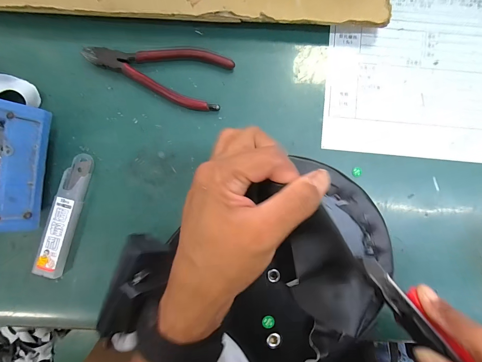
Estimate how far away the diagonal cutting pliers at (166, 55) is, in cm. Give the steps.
Edge pixels: (85, 57), (219, 106)
Physical size parallel to the image plane ≈ 15.2 cm
Apparent size = √((219 − 85)² + (106 − 57)²) = 143 px
Focal length ≈ 260 px
Distance = focal length × physical size ÷ apparent size = 260 × 15.2 ÷ 143 = 27.6 cm
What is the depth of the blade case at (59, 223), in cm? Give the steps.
Edge pixels: (83, 152), (46, 277)
Physical size parallel to the image plane ≈ 13.5 cm
Apparent size = √((83 − 46)² + (277 − 152)²) = 130 px
Distance = focal length × physical size ÷ apparent size = 260 × 13.5 ÷ 130 = 27.0 cm
